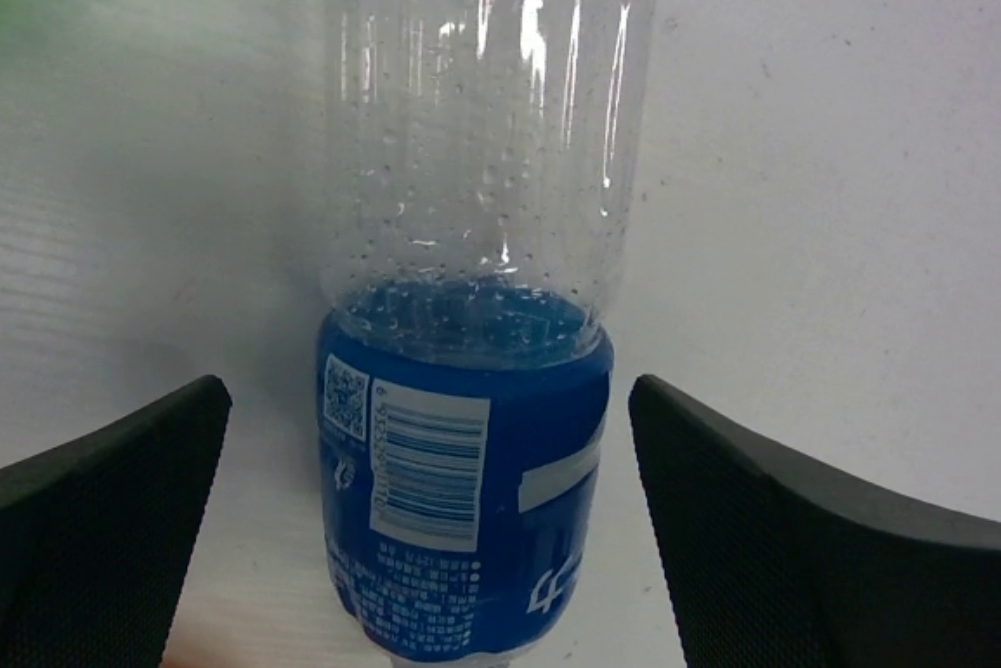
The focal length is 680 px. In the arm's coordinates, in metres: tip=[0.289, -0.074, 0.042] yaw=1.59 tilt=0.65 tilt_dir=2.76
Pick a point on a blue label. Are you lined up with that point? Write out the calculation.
Blue label: pixel (458, 472)
Spot straight below the gripper: (419, 425)
Offset right in the image ≈ 0.002 m
Offset up in the image ≈ 0.001 m
Image right, in the arm's axes = (cos(yaw), sin(yaw)) = (cos(1.59), sin(1.59)) = (-0.019, 1.000)
Image up, in the arm's axes = (-sin(yaw), cos(yaw)) = (-1.000, -0.019)
Move = offset right × image right + offset up × image up = 0.002 × (-0.019, 1.000) + 0.001 × (-1.000, -0.019) = (-0.001, 0.002) m
Goal = tip + move = (0.289, -0.074) + (-0.001, 0.002) = (0.288, -0.072) m
Distance to move = √((-0.001)² + 0.002²) = 0.002 m
Lined up (within 0.02 m)? 0.002 < 0.02, so yes
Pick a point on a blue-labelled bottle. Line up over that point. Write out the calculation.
Blue-labelled bottle: pixel (490, 14)
Spot straight below the gripper: (419, 425)
Offset right in the image ≈ 0.027 m
Offset up in the image ≈ 0.091 m
Image right, in the arm's axes = (cos(yaw), sin(yaw)) = (cos(1.59), sin(1.59)) = (-0.019, 1.000)
Image up, in the arm's axes = (-sin(yaw), cos(yaw)) = (-1.000, -0.019)
Move = offset right × image right + offset up × image up = 0.027 × (-0.019, 1.000) + 0.091 × (-1.000, -0.019) = (-0.092, 0.025) m
Goal = tip + move = (0.289, -0.074) + (-0.092, 0.025) = (0.197, -0.049) m
Distance to move = √((-0.092)² + 0.025²) = 0.095 m
Already lined up (within 0.02 m)? 0.095 ≥ 0.02, so no
